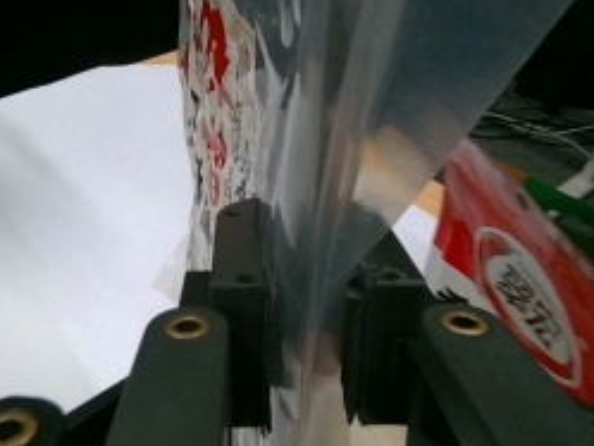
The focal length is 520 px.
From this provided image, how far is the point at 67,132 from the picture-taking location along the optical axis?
577mm

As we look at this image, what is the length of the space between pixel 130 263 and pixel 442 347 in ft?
1.35

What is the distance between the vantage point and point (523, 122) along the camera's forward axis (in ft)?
6.57

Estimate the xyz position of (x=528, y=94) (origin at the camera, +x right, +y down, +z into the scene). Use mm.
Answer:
(933, -526, 2169)

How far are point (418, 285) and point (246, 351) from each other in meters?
0.03

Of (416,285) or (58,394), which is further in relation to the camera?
(58,394)

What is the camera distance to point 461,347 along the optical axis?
68mm

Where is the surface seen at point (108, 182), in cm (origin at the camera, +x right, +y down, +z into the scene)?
(-19.5, -4.2, 52.1)

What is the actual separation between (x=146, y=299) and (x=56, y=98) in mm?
348

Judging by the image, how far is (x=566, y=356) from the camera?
0.813 feet

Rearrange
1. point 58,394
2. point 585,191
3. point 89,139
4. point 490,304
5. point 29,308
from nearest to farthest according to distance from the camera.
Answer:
point 490,304 < point 58,394 < point 29,308 < point 89,139 < point 585,191

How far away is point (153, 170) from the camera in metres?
0.54

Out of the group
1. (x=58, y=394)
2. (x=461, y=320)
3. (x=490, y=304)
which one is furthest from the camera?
(x=58, y=394)

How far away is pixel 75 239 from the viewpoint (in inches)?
18.03

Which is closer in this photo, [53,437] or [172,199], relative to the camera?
[53,437]

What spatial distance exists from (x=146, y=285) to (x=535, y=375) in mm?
400

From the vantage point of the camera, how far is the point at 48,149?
549mm

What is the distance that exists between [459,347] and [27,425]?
5.2 centimetres

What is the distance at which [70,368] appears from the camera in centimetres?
36.8

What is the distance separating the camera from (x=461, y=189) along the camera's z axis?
284 mm

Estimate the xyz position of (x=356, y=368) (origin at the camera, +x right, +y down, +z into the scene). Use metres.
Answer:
(0.009, 0.023, 0.082)

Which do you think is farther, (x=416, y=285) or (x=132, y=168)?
(x=132, y=168)

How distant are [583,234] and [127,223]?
36.8 centimetres
